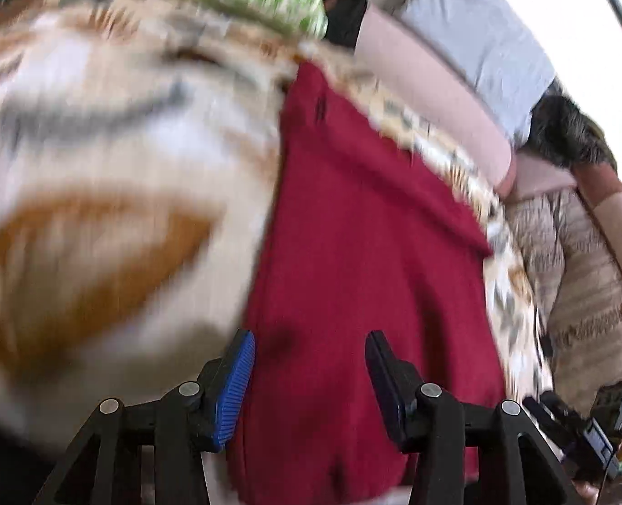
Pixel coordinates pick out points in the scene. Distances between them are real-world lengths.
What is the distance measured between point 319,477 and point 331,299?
4.54 inches

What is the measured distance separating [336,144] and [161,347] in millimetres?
239

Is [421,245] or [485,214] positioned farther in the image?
[485,214]

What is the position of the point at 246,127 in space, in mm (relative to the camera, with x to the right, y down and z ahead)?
(-59, -116, 237)

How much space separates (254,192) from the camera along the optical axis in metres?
0.208

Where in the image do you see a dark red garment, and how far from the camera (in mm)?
(359, 269), 217 mm

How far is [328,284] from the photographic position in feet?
0.631

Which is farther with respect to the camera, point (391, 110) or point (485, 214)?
point (485, 214)

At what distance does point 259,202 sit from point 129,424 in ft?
0.568

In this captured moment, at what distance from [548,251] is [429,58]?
2.199 feet

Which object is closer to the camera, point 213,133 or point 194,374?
point 194,374

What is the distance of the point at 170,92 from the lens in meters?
0.198

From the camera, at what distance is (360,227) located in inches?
9.62

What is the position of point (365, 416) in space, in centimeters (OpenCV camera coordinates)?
(3.5, 10.2, 15.3)

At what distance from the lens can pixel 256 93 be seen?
0.267 metres

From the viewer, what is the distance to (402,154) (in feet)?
1.389

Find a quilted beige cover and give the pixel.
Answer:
(582, 264)

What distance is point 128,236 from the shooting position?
5.29 inches

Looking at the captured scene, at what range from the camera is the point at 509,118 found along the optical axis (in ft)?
2.254
